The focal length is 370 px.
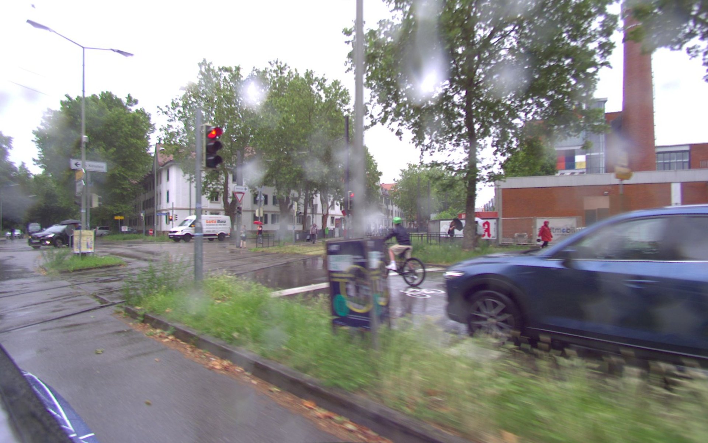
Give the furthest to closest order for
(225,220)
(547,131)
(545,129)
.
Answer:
1. (225,220)
2. (545,129)
3. (547,131)

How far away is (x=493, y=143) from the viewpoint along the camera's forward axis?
1885 centimetres

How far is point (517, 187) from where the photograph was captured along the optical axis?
28.4 meters

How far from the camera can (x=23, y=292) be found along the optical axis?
7.75 m

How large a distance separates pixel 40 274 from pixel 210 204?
42.2 meters

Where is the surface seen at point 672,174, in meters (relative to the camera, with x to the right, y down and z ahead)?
(21.74, -2.98, 24.70)

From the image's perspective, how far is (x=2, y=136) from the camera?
45509 mm

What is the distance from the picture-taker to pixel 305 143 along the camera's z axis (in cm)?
3092

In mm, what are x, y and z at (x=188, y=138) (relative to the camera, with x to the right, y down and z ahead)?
(-15038, -7434, 34610)

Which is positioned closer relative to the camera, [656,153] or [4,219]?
[656,153]

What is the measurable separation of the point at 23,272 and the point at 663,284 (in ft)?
49.0

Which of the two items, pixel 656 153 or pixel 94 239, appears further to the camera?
pixel 656 153

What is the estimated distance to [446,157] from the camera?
15.6 metres

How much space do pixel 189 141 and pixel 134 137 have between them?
2006cm

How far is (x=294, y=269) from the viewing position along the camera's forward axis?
38.3ft

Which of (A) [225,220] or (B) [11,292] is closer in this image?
(B) [11,292]

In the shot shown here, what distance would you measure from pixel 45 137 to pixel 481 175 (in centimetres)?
5750

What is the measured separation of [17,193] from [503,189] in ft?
315

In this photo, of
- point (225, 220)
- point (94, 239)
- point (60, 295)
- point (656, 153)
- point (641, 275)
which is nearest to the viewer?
point (641, 275)

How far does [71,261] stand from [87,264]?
0.53 metres

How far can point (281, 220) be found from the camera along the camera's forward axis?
159 ft

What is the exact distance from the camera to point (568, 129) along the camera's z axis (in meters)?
15.2

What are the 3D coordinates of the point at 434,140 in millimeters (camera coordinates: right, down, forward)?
(4629, -4174, 19875)
